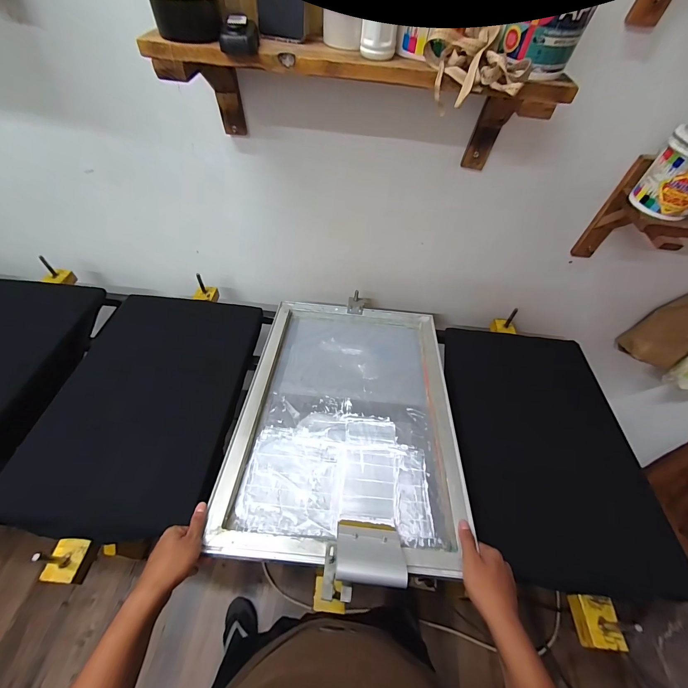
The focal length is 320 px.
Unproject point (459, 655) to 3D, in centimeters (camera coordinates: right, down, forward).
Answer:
(41.7, 112.1, 115.8)

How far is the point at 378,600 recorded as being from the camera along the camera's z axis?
1.199 meters

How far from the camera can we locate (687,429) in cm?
105.4

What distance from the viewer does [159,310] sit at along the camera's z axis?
952mm

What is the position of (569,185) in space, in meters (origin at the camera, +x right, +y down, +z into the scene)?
(0.549, -0.387, 0.784)

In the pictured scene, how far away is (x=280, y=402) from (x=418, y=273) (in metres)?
0.681

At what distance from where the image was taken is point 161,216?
3.649 ft

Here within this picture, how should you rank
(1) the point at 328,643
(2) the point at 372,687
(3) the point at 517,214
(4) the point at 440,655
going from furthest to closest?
(4) the point at 440,655
(3) the point at 517,214
(1) the point at 328,643
(2) the point at 372,687

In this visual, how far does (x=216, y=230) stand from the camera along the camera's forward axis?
44.50 inches

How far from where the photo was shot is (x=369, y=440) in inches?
27.34

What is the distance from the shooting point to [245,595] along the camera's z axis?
1.218 m

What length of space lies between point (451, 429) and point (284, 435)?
35.9 centimetres

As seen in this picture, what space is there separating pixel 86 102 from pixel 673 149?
1341 mm

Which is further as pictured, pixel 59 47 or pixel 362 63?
pixel 59 47

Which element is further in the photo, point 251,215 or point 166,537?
point 251,215

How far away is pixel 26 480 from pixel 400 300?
1110 millimetres

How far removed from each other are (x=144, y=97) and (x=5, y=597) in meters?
1.763

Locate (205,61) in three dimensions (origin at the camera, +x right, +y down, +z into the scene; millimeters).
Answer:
(-214, -437, 497)

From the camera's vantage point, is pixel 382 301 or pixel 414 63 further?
pixel 382 301

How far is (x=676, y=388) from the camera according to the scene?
1048mm

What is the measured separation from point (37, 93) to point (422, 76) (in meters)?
1.144

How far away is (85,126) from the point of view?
91.4cm

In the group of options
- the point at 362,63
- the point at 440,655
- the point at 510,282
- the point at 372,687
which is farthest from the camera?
the point at 440,655
